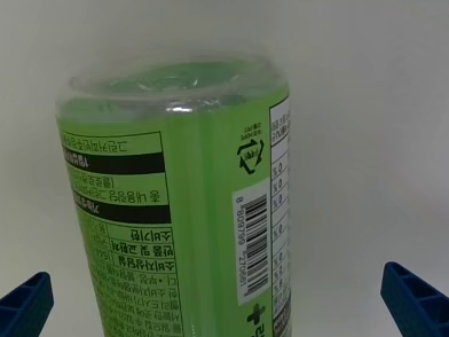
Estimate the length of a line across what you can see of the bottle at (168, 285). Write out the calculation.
Real size: about 5.8 cm
Edge pixels: (93, 286), (290, 285)
Size in pixels = sqrt((290 - 93)^2 + (286 - 285)^2) = 197 px
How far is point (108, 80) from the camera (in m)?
0.165
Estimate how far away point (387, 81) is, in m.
0.134
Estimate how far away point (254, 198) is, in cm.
11.0
